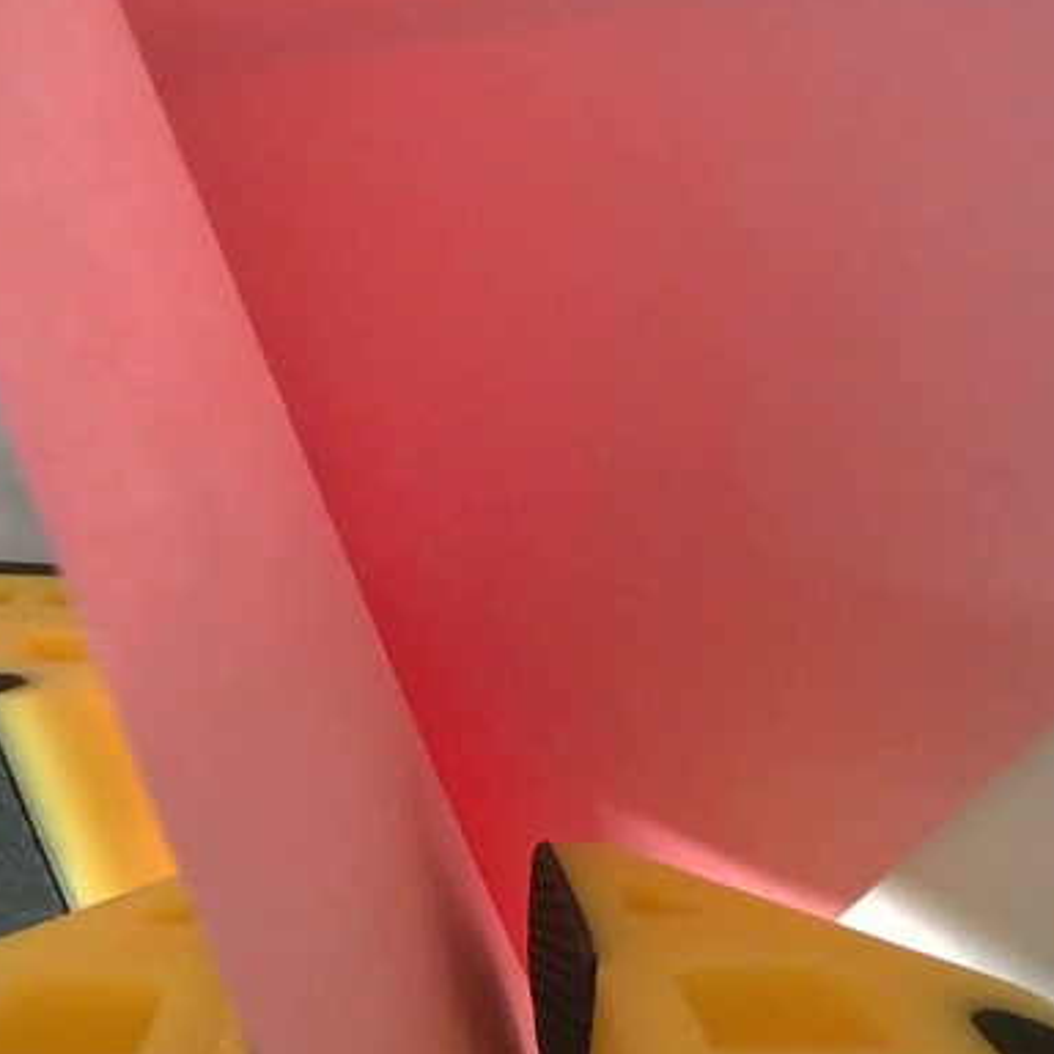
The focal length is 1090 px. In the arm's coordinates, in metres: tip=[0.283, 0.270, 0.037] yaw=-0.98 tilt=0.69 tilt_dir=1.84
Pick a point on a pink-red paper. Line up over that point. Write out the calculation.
Pink-red paper: at (709, 218)
Where the gripper would land: (572, 780)
Error right in the image ≈ 0.013 m
Error up in the image ≈ 0.057 m
Image right, in the arm's axes = (cos(yaw), sin(yaw)) = (cos(-0.98), sin(-0.98)) = (0.557, -0.830)
Image up, in the arm's axes = (-sin(yaw), cos(yaw)) = (0.830, 0.557)
Move = error right * image right + error up * image up = 0.013 * (0.557, -0.830) + 0.057 * (0.830, 0.557) = (0.055, 0.021) m
New position = tip + move = (0.283, 0.270) + (0.055, 0.021) = (0.338, 0.291) m
Distance to move = sqrt(0.055^2 + 0.021^2) = 0.059 m
Lined up already (within 0.02 m)? 0.059 >= 0.02, so no
